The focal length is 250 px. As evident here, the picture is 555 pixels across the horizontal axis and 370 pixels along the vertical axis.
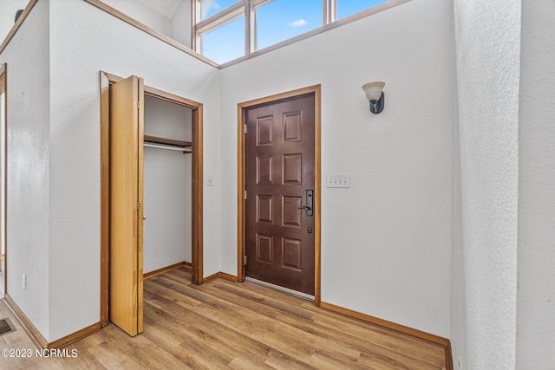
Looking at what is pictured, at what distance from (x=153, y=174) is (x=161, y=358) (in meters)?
2.18

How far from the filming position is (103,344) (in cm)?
187

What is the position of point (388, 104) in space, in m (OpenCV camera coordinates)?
(0.92, -0.66, 2.05)

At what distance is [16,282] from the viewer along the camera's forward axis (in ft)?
7.55

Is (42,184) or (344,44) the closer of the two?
(42,184)

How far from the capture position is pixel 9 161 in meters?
2.42

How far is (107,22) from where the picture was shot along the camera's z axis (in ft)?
6.99

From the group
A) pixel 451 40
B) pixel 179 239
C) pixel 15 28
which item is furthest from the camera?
pixel 179 239

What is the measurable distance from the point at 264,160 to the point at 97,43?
1781 millimetres

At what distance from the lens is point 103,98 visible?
2.08m

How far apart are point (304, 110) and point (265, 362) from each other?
2.17 metres

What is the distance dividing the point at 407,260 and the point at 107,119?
2.72 m

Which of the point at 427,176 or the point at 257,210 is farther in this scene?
the point at 257,210

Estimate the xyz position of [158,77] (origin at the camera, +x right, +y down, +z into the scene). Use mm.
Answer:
(-1204, -1085, 2525)

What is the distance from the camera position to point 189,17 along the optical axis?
375 centimetres

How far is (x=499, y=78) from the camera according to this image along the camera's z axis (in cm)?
47

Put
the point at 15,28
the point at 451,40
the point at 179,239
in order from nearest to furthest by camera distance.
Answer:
the point at 451,40 → the point at 15,28 → the point at 179,239

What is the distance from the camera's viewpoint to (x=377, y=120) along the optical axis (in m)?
2.11

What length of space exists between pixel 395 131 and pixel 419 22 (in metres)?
0.84

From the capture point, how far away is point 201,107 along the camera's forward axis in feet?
9.63

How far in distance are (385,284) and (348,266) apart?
0.33m

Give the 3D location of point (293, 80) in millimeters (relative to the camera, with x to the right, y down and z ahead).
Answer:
(165, -1078, 2570)

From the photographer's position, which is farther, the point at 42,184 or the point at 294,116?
the point at 294,116
